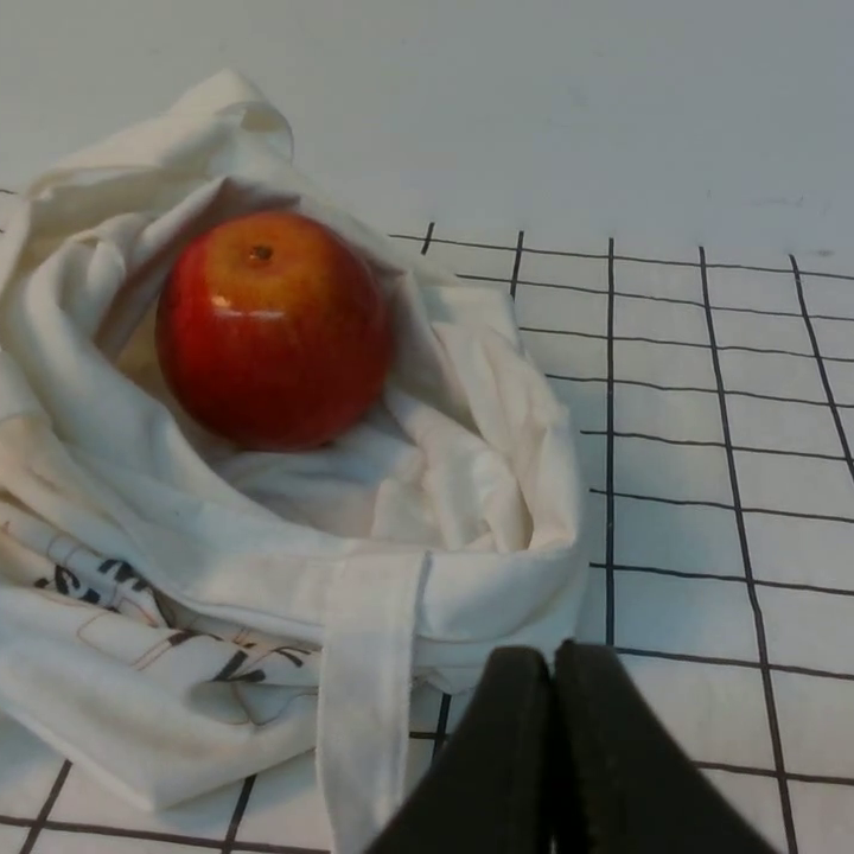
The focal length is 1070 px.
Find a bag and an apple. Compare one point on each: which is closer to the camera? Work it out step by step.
Bag: pixel (196, 600), depth: about 28.3 cm
Apple: pixel (275, 336), depth: about 36.1 cm
Depths: 28.3 < 36.1
Closer to the camera: bag
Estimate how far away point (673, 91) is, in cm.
57.6
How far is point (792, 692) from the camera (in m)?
0.349
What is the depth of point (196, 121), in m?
0.406
